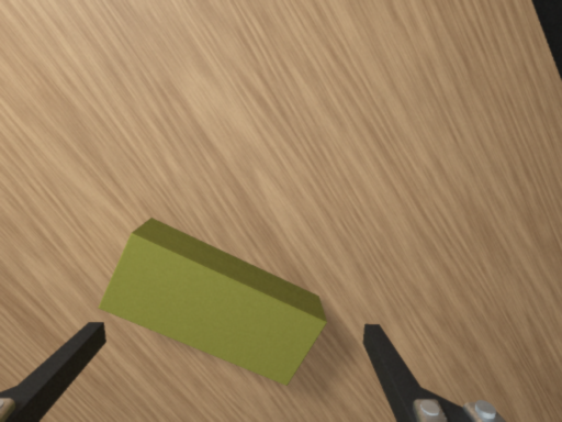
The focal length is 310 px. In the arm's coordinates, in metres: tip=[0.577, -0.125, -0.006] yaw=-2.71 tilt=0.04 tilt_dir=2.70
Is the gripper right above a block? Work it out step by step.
Block: at (213, 301)
Spot straight below the gripper: (248, 250)
Gap right in the image ≈ -0.019 m
Gap up in the image ≈ -0.019 m
Image right, in the arm's axes = (cos(yaw), sin(yaw)) = (cos(-2.71), sin(-2.71)) = (-0.908, -0.418)
Image up, in the arm's axes = (-sin(yaw), cos(yaw)) = (0.418, -0.908)
Move = gap right × image right + gap up × image up = -0.019 × (-0.908, -0.418) + (-0.019) × (0.418, -0.908) = (0.009, 0.025) m
Goal = tip + move = (0.577, -0.125) + (0.009, 0.025) = (0.586, -0.100) m
Length of the move = √(0.009² + 0.025²) = 0.027 m
Lined up (within 0.02 m)? 0.027 ≥ 0.02, so no
